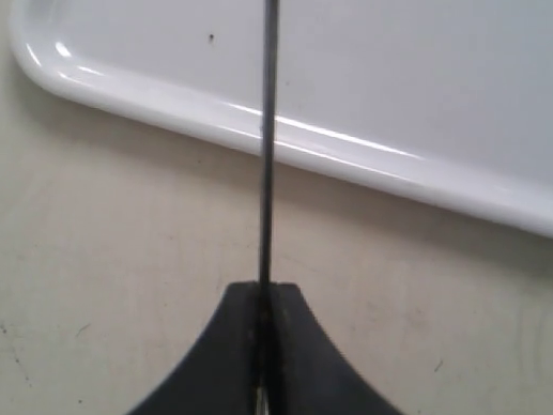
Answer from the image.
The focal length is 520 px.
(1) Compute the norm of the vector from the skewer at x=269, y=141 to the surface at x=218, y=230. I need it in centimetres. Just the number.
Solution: 4
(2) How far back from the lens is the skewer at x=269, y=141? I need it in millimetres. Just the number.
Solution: 193
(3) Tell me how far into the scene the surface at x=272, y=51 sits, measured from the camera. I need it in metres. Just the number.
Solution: 0.20
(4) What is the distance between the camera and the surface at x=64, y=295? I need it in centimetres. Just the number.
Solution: 20
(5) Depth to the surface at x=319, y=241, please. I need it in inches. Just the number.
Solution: 8
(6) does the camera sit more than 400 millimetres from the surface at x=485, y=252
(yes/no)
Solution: No.
